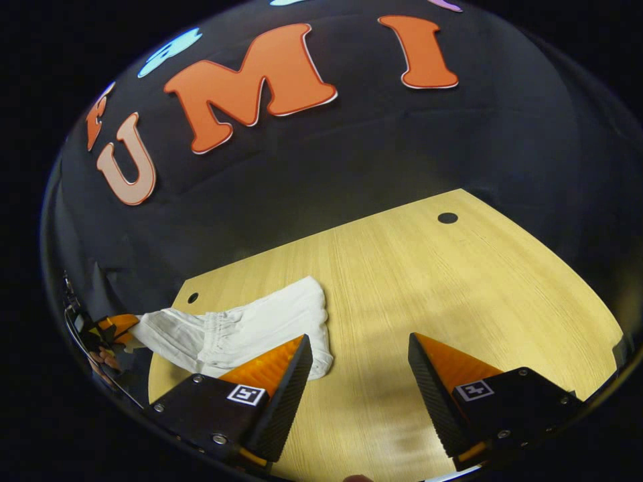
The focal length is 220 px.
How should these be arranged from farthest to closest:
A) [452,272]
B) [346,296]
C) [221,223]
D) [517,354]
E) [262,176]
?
[221,223] > [262,176] > [346,296] > [452,272] > [517,354]

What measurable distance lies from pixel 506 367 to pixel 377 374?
0.20m

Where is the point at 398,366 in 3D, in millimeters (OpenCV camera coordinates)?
(108, 216, 257)

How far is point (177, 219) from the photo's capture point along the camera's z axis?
0.57 metres

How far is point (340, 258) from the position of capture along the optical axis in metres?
0.54

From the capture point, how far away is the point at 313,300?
1.318 ft

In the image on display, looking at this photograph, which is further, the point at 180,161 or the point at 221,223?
the point at 221,223

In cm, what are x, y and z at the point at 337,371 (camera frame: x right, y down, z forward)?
(1.8, 24.1, 28.8)

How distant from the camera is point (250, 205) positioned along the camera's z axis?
1.913 feet

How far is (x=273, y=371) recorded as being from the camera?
95 millimetres

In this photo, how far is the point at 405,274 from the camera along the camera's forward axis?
1.339 ft

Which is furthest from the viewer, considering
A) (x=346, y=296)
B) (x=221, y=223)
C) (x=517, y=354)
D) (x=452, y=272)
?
(x=221, y=223)

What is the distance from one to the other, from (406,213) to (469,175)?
0.27m

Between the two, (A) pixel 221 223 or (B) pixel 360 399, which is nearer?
(B) pixel 360 399

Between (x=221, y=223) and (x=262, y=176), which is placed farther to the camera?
(x=221, y=223)

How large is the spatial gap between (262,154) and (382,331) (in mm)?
505

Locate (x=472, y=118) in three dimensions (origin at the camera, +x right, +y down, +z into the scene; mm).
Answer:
(401, -400, 394)

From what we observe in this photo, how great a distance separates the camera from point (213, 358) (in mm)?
371

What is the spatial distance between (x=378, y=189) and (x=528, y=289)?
479mm

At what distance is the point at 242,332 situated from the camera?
0.41 m

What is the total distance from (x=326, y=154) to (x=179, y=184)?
0.42m

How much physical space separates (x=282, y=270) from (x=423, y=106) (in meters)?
0.63

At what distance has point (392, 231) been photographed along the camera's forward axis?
0.55m
